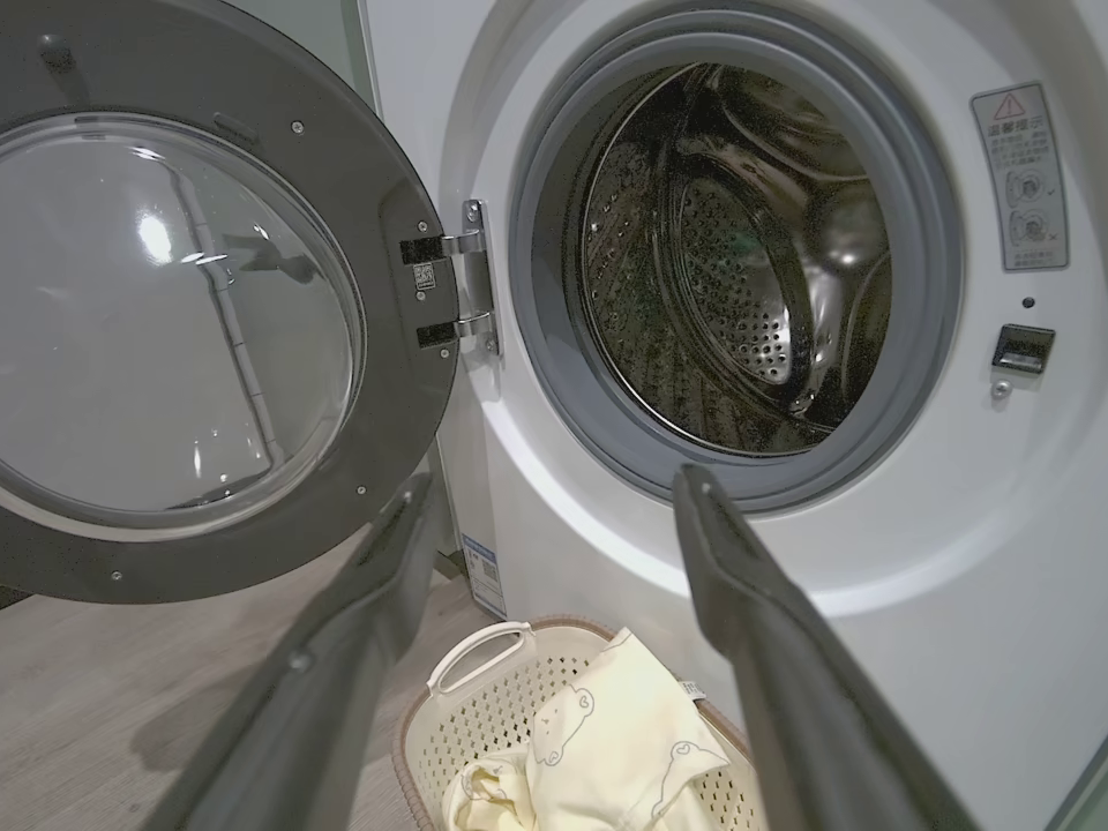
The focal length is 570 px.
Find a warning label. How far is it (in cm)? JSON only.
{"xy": [1018, 173], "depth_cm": 24.4}
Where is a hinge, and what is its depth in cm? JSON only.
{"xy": [470, 283], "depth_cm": 51.9}
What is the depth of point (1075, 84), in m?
0.21
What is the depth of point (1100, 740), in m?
0.29
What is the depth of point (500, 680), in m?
0.56
